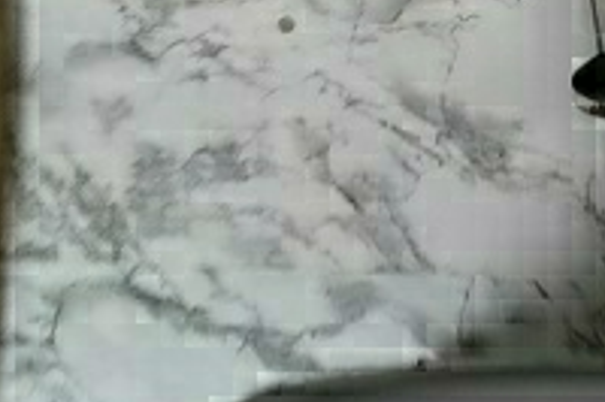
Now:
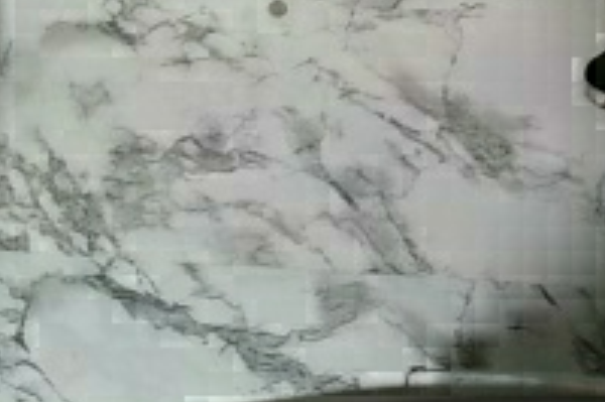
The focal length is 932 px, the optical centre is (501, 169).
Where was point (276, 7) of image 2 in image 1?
[285, 23]
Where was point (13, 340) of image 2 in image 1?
[44, 345]
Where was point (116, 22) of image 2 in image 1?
[136, 41]
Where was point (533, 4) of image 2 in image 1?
[524, 14]
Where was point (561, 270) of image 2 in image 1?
[553, 265]
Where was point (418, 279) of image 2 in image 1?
[421, 278]
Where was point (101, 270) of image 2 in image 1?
[125, 277]
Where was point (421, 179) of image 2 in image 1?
[422, 183]
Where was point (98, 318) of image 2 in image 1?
[124, 322]
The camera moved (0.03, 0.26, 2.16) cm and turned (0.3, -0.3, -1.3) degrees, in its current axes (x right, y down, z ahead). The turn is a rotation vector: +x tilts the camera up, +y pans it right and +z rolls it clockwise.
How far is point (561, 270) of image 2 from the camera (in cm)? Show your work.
Match in image 1: (553, 265)
Lens distortion: small
With the camera's turn undone = (553, 265) rotated by (-0.3, 0.3, 1.3) degrees = (556, 271)
Parallax in x = 556 − 561 = -5 px, too small to triangulate
Depth ≈ 30.0 cm
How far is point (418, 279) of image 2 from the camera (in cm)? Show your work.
Match in image 1: (421, 278)
Lens distortion: small
With the camera's turn undone = (421, 278) rotated by (-0.3, 0.3, 1.3) degrees = (423, 281)
Parallax in x = 423 − 418 = 5 px, too small to triangulate
Depth ≈ 29.4 cm
